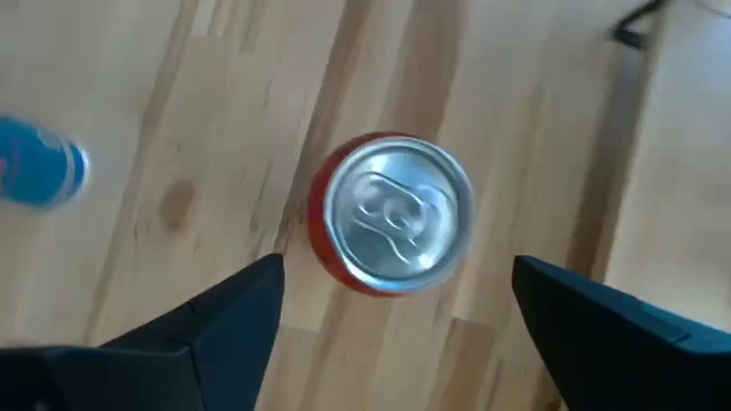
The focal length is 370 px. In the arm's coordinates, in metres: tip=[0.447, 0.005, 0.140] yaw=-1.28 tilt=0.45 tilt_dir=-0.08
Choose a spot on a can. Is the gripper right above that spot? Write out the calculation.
Can: at (392, 198)
Where the gripper would land: (392, 264)
Gap right in the picture ≈ 0.000 m
Gap up in the picture ≈ 0.023 m
Picture right, in the arm's axes = (cos(yaw), sin(yaw)) = (cos(-1.28), sin(-1.28)) = (0.287, -0.958)
Picture up, in the arm's axes = (-sin(yaw), cos(yaw)) = (0.958, 0.287)
Move = gap right * picture right + gap up * picture up = 0.000 * (0.287, -0.958) + 0.023 * (0.958, 0.287) = (0.022, 0.007) m
Target = tip + move = (0.447, 0.005) + (0.022, 0.007) = (0.469, 0.012) m
Distance to move = sqrt(0.022^2 + 0.007^2) = 0.023 m
Lined up (within 0.02 m)? 0.023 >= 0.02, so no
